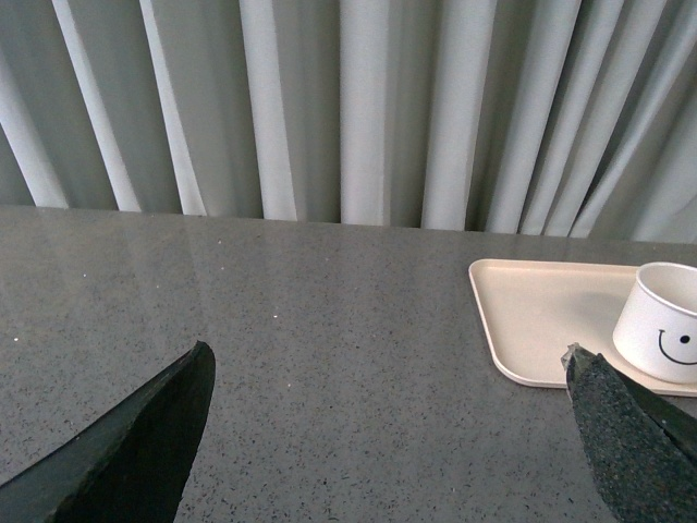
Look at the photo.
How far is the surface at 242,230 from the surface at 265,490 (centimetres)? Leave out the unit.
44.0
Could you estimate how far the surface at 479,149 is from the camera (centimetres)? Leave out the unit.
64.1
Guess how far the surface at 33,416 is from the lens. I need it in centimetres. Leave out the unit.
37.1
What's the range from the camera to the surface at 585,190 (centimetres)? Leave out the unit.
63.0
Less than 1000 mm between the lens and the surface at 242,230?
Yes.
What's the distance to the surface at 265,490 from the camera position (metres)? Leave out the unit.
0.315
